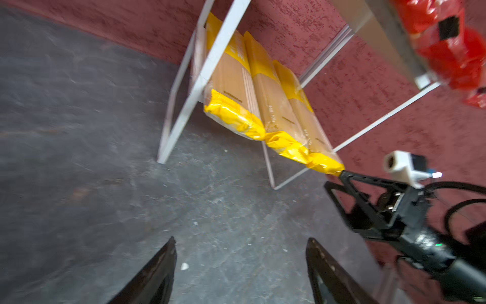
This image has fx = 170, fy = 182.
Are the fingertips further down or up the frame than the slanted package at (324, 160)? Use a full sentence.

In the frame, the fingertips appear further down.

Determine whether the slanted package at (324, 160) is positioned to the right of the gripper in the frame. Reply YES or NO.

YES

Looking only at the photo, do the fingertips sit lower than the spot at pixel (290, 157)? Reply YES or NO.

YES.

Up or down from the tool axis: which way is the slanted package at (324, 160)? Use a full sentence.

To aim directly at the slanted package at (324, 160), the end effector must shift, in its own frame, down.

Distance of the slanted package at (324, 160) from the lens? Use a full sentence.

From where the picture was taken, the slanted package at (324, 160) is about 26.0 centimetres away.

